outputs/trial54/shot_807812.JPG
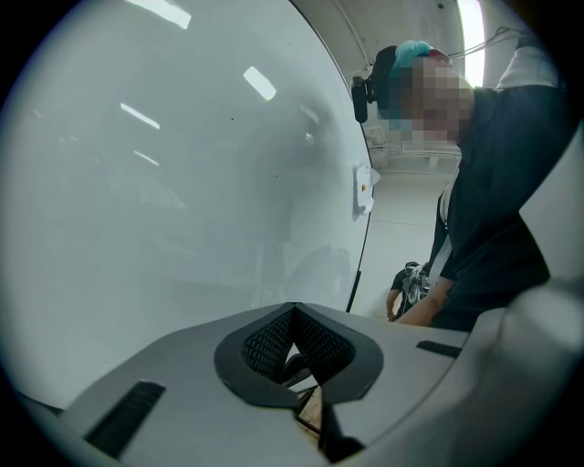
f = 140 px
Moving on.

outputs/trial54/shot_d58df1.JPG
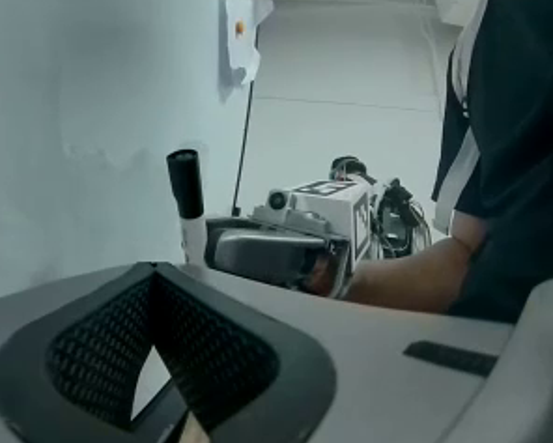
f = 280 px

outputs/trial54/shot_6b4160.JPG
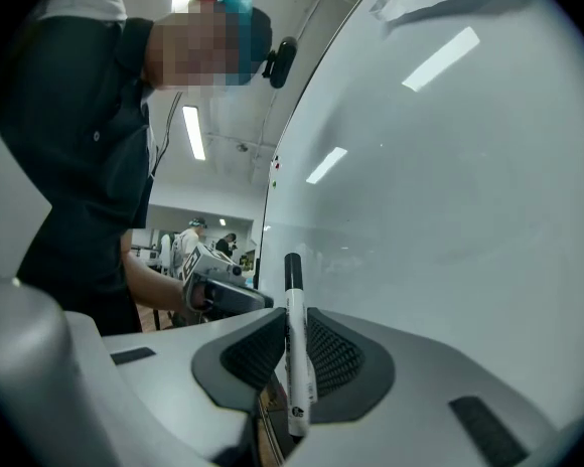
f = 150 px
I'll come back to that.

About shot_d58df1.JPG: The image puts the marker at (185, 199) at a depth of 147 millimeters.
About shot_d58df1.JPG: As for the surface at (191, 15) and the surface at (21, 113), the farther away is the surface at (191, 15).
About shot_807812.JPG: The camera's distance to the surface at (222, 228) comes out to 137 millimeters.
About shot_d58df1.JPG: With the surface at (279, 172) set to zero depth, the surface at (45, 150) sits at -2114 millimeters.
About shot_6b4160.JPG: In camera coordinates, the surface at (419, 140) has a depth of 117 millimeters.
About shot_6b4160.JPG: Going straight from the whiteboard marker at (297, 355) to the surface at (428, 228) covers 154 millimeters.
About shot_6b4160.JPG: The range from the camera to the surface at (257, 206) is 4398 millimeters.
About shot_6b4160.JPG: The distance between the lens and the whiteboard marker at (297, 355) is 93 millimeters.
